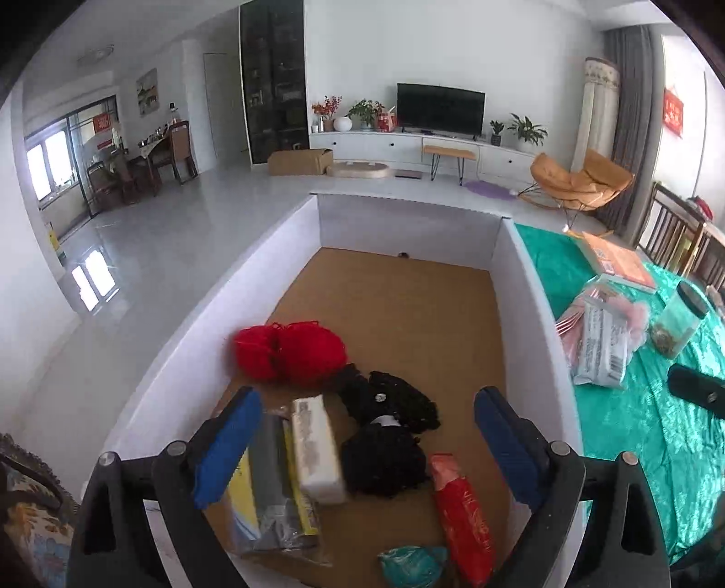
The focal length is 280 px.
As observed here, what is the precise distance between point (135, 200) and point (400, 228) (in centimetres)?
410.5

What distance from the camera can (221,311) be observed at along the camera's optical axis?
0.241 metres

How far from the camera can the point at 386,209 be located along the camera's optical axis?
1.333 ft

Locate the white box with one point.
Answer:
[527,290]

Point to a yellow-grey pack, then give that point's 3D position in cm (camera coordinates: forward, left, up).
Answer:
(267, 500), at (13.1, 5.9, -12.4)

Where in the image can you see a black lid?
[693,297]

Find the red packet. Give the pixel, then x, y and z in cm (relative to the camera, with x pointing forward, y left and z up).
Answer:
[463, 518], at (14.2, -7.1, -15.7)

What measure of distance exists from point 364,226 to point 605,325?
38.1 centimetres

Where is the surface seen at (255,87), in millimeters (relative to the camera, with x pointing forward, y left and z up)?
(2369, 1190, 2337)

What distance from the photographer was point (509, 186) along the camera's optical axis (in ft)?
7.634

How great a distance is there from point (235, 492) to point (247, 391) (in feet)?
0.321

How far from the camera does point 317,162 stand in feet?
8.107

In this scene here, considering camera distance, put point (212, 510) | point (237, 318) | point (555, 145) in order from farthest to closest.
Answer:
point (555, 145) → point (237, 318) → point (212, 510)

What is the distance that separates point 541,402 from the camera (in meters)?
0.172

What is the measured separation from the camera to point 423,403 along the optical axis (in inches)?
9.19

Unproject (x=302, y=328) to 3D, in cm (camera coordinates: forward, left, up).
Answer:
(25.2, 5.4, -3.1)

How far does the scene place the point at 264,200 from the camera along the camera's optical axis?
2.178 metres

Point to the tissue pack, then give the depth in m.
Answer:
(317,448), 0.161 m

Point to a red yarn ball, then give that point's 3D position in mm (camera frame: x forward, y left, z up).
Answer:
[290, 352], at (242, 65, -51)

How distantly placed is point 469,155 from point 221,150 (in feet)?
10.912

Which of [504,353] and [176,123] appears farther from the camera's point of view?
[176,123]

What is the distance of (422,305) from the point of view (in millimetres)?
359

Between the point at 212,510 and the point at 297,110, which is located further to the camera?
the point at 297,110
